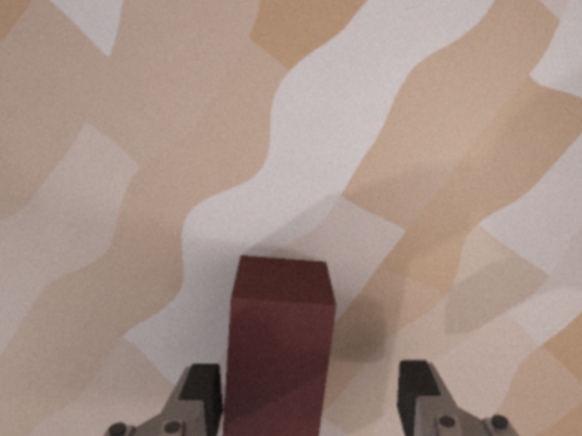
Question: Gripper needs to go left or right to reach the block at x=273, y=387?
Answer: The block at x=273, y=387 is positioned to the gripper's left.

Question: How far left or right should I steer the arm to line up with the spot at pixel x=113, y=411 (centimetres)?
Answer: The side offset from the fingertips to the spot at pixel x=113, y=411 works out to 7.9 centimetres to the left.

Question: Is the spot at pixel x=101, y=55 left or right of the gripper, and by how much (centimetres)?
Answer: Measured sideways from the fingers, the position of the spot at pixel x=101, y=55 is 6.5 centimetres to the left.

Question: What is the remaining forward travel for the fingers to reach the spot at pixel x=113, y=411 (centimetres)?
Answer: The fingertips would come level with the spot at pixel x=113, y=411 after a forward move of 2.1 centimetres.

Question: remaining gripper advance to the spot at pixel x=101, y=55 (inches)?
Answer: For the fingertips to be even with the spot at pixel x=101, y=55, the arm must advance 0.9 inches.

